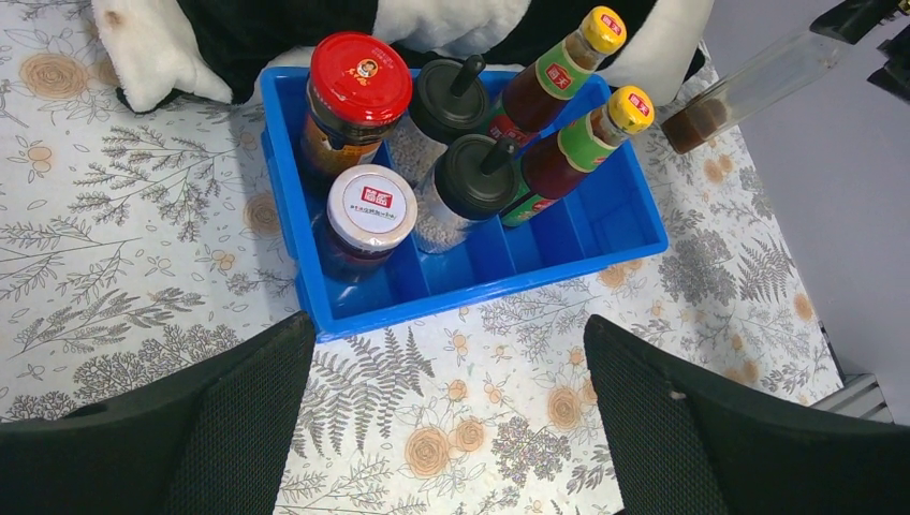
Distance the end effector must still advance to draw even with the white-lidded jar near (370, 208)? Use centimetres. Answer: 14.7 cm
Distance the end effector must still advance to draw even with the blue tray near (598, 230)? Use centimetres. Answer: 28.0 cm
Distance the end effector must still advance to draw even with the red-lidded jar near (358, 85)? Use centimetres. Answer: 18.8 cm
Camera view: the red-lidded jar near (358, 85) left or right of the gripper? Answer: left
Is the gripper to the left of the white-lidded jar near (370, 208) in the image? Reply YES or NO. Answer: NO
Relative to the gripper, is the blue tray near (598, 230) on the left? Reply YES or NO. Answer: NO
